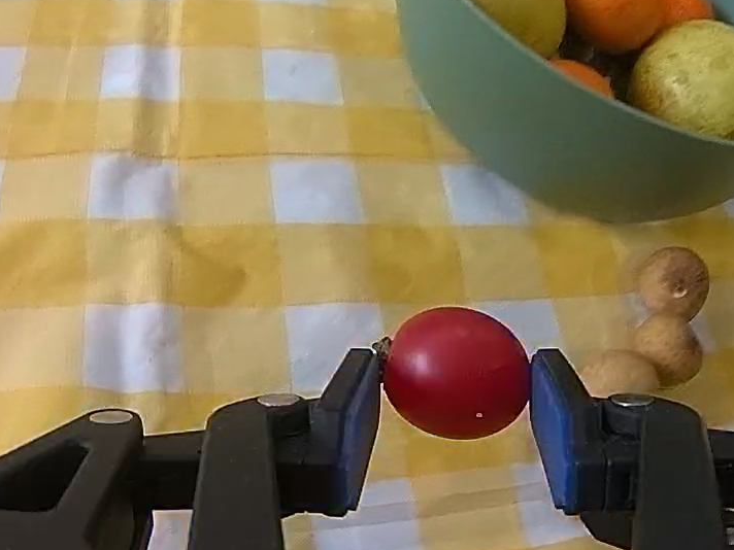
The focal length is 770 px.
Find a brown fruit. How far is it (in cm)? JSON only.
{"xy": [674, 281], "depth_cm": 26.2}
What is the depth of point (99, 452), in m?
0.084
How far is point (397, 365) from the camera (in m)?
0.146
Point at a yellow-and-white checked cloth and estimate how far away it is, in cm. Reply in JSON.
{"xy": [27, 105], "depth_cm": 24.4}
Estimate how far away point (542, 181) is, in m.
0.263
